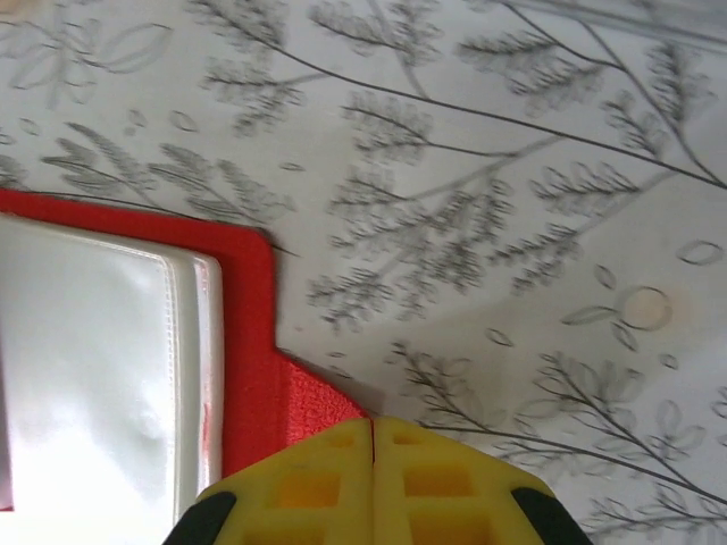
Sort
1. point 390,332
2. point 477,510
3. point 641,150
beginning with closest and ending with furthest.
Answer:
point 477,510
point 641,150
point 390,332

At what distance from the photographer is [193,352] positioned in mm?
107

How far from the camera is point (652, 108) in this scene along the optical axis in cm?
7.8

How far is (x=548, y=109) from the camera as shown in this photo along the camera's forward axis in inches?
3.26

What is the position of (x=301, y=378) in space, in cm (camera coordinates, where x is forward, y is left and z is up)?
(10.7, 1.6, -2.6)

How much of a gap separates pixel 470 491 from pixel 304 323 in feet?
0.18

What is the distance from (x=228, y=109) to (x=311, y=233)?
34mm

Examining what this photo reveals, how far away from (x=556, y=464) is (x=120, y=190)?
123 millimetres

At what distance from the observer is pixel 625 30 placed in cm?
7.7

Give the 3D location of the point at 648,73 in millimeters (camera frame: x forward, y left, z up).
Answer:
(77, -50, 35)

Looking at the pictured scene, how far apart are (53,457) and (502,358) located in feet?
0.43

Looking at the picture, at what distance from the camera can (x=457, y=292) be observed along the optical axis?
0.310 ft

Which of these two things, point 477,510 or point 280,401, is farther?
point 280,401

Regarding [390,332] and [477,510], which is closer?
[477,510]

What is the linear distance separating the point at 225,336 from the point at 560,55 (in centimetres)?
9.4

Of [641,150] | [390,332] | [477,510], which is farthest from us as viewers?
[390,332]

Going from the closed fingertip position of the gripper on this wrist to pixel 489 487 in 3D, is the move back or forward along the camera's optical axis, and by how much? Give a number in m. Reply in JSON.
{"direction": "back", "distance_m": 0.029}

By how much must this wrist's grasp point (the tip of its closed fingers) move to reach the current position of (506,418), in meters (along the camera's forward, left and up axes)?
(0.004, -0.029, 0.003)

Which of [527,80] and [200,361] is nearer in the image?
[527,80]

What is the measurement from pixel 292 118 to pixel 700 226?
0.271ft

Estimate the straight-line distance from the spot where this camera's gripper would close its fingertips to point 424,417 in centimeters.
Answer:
1.5

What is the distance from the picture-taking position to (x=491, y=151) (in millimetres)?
87

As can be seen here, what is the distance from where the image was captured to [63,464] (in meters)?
0.13

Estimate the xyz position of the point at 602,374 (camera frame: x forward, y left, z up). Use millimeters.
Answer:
(90, -48, -21)

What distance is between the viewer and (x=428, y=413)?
10.2 cm

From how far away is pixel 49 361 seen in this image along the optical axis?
121mm

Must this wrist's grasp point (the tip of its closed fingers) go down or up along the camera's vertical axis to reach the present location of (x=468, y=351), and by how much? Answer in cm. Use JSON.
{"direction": "up", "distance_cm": 1.8}
